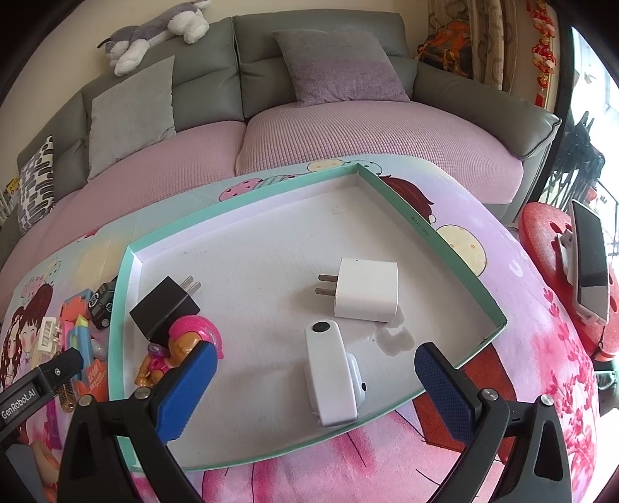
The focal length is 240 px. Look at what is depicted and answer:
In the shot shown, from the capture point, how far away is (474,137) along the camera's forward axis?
1.477ft

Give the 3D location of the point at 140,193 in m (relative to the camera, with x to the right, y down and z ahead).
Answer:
(-0.356, -0.164, 0.373)

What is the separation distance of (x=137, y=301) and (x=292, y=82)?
2.565ft

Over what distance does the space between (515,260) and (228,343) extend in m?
0.287

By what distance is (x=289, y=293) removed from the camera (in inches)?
7.50

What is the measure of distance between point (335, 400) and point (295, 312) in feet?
0.279

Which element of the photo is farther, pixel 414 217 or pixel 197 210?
pixel 197 210

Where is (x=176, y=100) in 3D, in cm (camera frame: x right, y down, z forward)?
(-50.8, -64.1, 59.3)

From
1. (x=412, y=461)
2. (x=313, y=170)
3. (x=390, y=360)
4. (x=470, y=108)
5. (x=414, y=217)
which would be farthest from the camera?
(x=470, y=108)

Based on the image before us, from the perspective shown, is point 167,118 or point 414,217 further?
point 167,118

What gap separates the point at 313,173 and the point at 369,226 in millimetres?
87

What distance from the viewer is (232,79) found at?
0.643 m

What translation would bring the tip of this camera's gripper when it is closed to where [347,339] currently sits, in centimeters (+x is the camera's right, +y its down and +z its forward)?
(2.2, 1.0, 3.3)

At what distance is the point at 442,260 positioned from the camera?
18.1cm

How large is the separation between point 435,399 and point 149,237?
0.285 metres

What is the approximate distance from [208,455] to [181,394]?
0.095 metres

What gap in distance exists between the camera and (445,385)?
0.074m

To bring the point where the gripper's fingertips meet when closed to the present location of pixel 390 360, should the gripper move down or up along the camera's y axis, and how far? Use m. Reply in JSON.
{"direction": "down", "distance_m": 0.023}

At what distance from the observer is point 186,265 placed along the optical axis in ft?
0.724

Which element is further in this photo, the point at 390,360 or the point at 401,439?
the point at 390,360

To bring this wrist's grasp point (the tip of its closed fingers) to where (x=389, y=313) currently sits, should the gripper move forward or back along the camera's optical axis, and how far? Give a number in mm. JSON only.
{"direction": "forward", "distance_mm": 23}

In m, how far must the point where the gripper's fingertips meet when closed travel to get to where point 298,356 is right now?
0.037

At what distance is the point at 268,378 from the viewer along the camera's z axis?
0.491 ft

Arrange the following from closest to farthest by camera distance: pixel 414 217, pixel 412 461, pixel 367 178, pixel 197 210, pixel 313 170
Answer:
pixel 412 461 < pixel 414 217 < pixel 367 178 < pixel 197 210 < pixel 313 170

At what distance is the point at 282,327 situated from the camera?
0.564 feet

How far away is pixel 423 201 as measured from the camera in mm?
245

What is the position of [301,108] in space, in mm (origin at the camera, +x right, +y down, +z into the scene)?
(-36, -491, 583)
